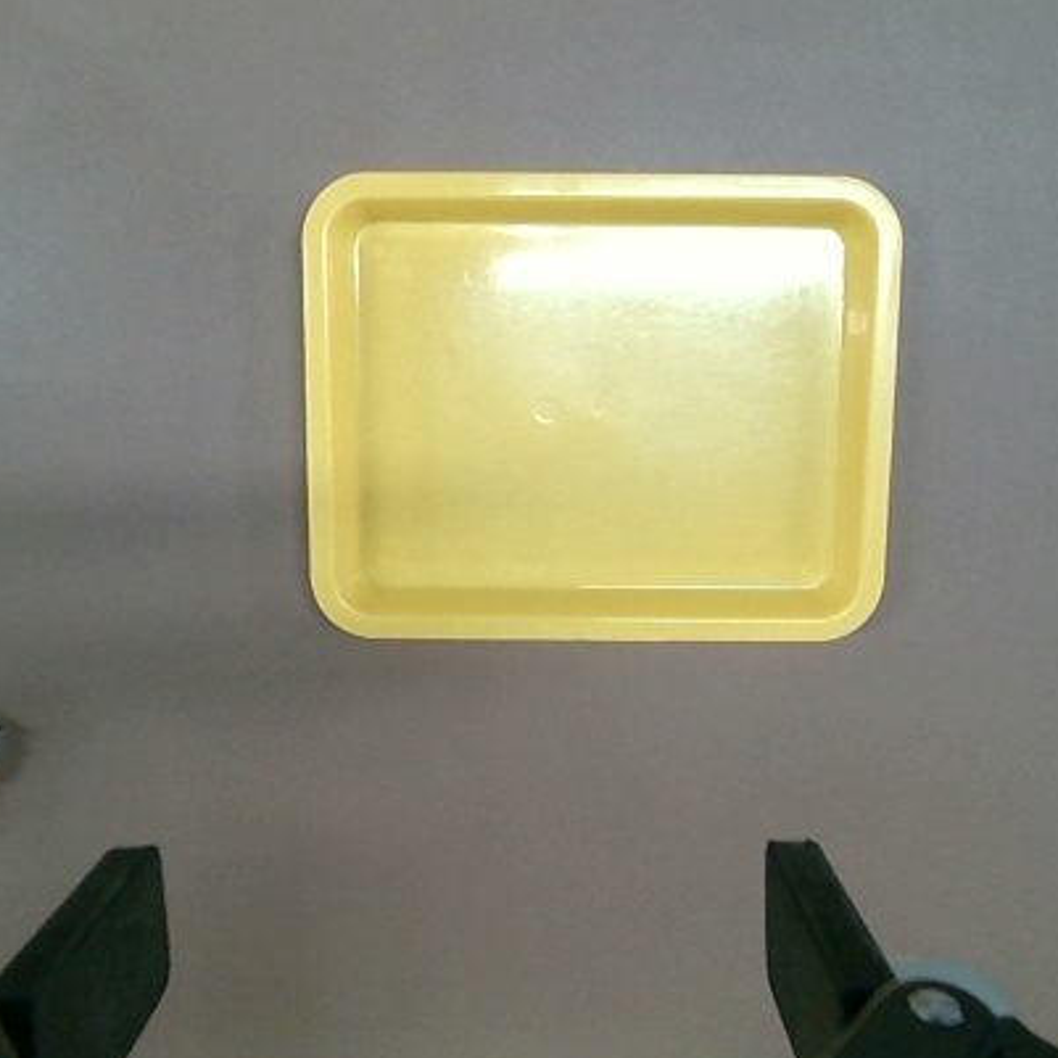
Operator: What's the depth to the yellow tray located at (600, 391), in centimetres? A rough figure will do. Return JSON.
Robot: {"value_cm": 60}
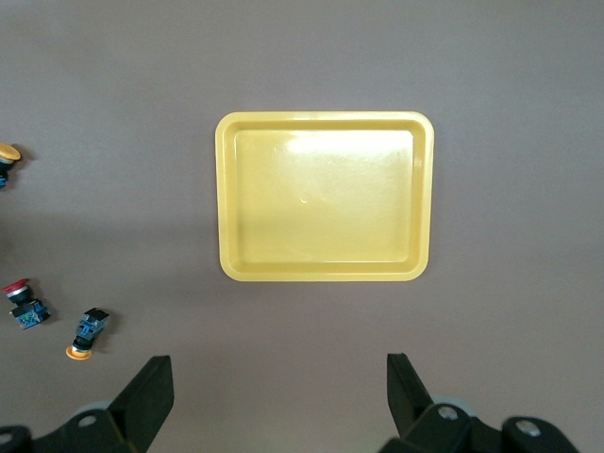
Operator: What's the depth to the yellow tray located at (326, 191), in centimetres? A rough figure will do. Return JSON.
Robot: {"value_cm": 59}
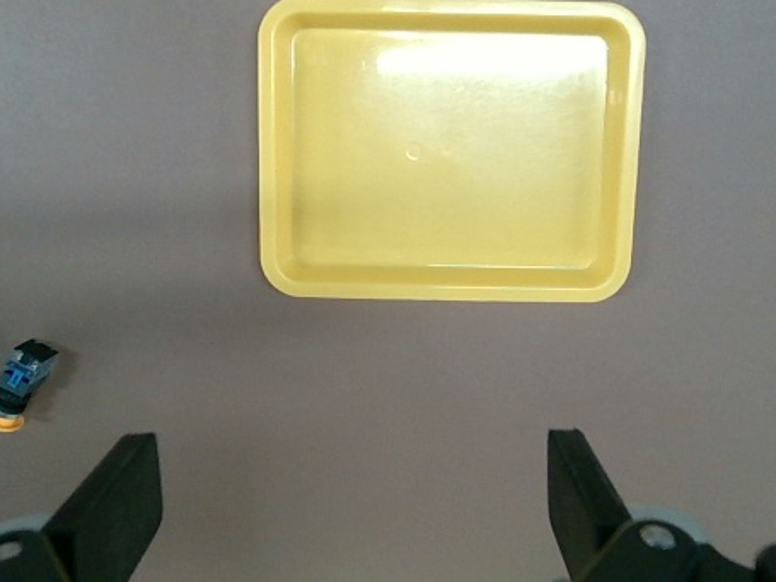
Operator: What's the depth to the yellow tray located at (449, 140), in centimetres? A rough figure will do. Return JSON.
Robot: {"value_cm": 60}
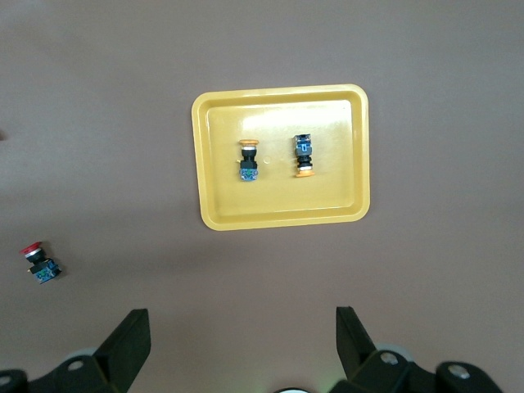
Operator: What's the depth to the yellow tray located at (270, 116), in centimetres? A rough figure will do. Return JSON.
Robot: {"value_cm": 62}
